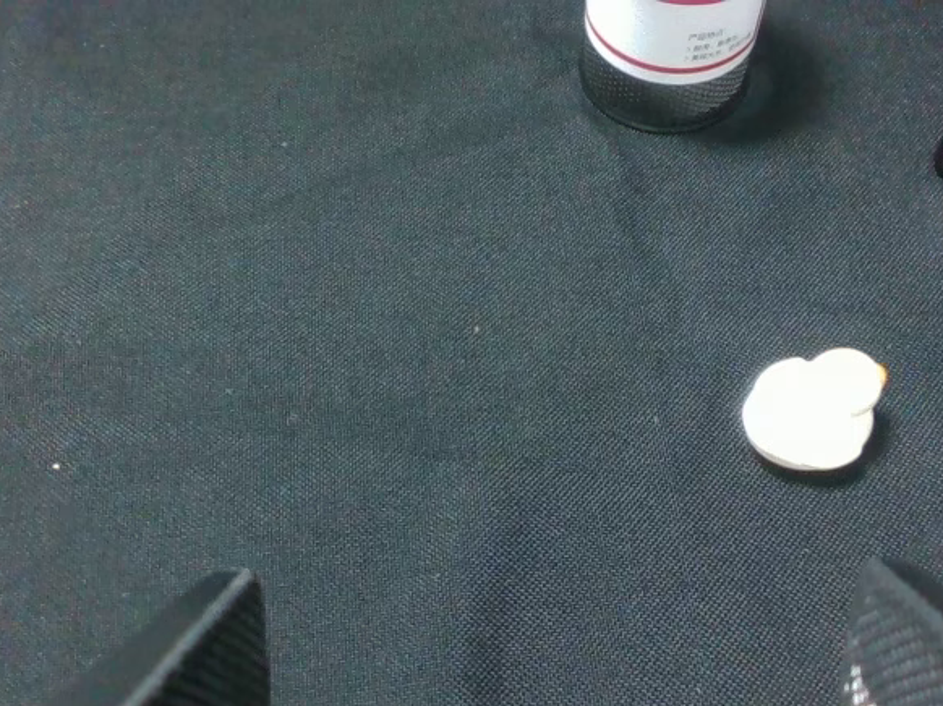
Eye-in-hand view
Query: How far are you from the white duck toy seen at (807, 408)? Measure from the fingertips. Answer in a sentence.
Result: Distance from the claw tips to the white duck toy seen at (807, 408) is estimated at 25.4cm.
